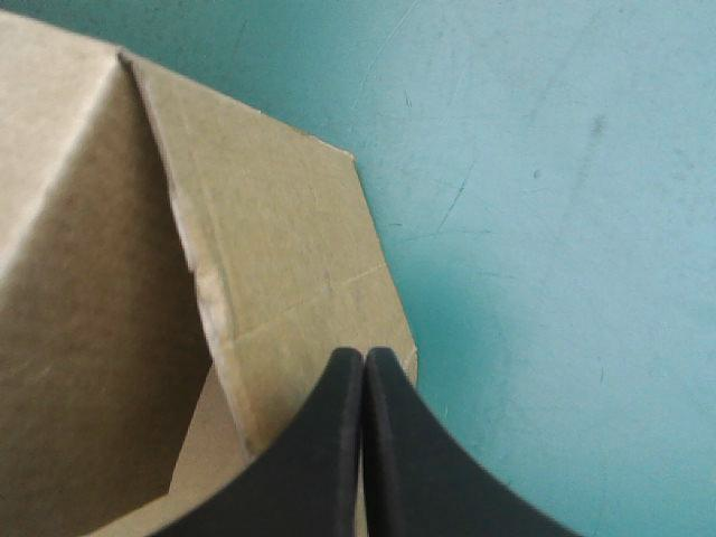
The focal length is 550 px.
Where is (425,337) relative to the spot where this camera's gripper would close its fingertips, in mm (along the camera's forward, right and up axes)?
(159, 34, -16)

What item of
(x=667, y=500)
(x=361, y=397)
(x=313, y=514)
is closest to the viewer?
(x=313, y=514)

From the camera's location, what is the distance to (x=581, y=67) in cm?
27.5

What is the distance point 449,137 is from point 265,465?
23.3 centimetres

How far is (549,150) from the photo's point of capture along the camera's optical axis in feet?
0.905

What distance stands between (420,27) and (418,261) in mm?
121

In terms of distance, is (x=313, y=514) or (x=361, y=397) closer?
(x=313, y=514)

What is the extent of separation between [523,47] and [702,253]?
131mm

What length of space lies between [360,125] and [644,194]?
144 mm

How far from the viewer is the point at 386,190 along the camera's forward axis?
287 millimetres

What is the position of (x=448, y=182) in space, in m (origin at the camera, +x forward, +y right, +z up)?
(0.282, 0.047, 0.031)

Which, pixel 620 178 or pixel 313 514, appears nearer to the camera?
pixel 313 514

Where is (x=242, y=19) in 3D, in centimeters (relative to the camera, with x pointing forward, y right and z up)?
(30.2, -6.2, 12.1)

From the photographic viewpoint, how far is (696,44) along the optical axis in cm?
26.7

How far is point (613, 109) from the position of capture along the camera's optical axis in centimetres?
27.2

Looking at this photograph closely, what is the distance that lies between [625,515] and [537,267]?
0.404ft

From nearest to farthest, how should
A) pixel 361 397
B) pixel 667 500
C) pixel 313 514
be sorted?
1. pixel 313 514
2. pixel 361 397
3. pixel 667 500

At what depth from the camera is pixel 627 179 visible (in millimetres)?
270

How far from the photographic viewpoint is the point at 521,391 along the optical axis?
273mm

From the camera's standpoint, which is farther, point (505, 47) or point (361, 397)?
point (505, 47)

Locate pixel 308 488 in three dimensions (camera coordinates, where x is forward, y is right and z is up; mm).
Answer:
(69, -6, -30)

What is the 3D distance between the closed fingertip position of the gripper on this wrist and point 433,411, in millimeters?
170

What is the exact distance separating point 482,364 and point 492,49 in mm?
159

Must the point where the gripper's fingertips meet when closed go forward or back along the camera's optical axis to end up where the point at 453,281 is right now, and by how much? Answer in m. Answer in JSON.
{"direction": "forward", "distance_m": 0.158}

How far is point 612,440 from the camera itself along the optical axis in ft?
0.874

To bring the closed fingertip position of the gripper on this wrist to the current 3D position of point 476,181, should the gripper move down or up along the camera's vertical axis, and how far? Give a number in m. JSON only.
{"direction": "up", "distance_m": 0.063}

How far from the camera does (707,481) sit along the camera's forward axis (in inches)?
10.21
